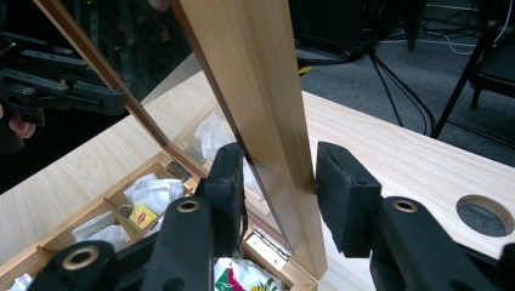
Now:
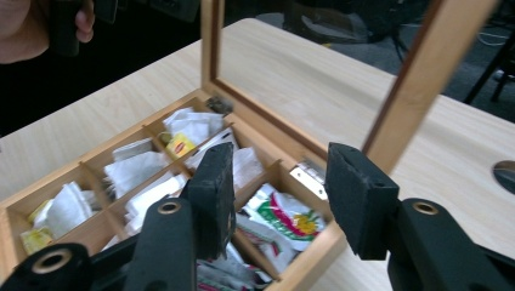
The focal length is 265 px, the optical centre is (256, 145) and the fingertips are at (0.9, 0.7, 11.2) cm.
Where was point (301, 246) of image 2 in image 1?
out of view
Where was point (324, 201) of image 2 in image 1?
[280, 272]
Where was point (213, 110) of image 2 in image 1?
[173, 176]
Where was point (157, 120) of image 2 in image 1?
[118, 191]
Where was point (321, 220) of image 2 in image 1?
[280, 289]
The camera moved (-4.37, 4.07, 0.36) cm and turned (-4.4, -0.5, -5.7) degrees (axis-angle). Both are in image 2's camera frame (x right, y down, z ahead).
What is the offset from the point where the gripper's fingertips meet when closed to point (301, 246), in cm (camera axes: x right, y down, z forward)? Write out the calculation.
Same point in image 1: out of view, so can't triangulate
Depth by eye: about 18.8 cm
Right of the camera = (x - centre x) * depth / focal length = (301 - 256) * 18.8 / 265 = 3.2 cm
Down from the camera = (y - centre y) * depth / focal length = (246 - 145) * 18.8 / 265 = 7.2 cm
Offset = (right, down, depth) - fingertips = (3.2, 7.2, 18.8) - (0.9, 0.7, 11.2) = (2.3, 6.5, 7.6) cm
Is that point where the fingertips would close? no
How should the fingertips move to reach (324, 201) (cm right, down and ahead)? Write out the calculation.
Same point in image 1: (280, 272)
Lens distortion: small
Corrected for the turn = (280, 272) rotated by (4.4, 0.5, 5.7) degrees = (270, 250)
Shift in x = 270 - 324 = -54 px
Pixels from centre = 270 - 256 = 14 px
Depth = (focal length * move right - pixels from centre * move ahead) / shift = (265 * (-4.37) - 14 * 0.36) / (-54) = (-1158.05 - 5.04) / (-54) = -1163.09 / (-54) = 21.5 cm
Right of the camera = (x - centre x) * depth / focal length = (324 - 256) * 21.5 / 265 = 5.5 cm
Down from the camera = (y - centre y) * depth / focal length = (201 - 145) * 21.5 / 265 = 4.5 cm
Offset = (right, down, depth) - fingertips = (5.5, 4.5, 21.5) - (0.9, 0.7, 11.2) = (4.6, 3.8, 10.3) cm
Is that point where the fingertips would close? no
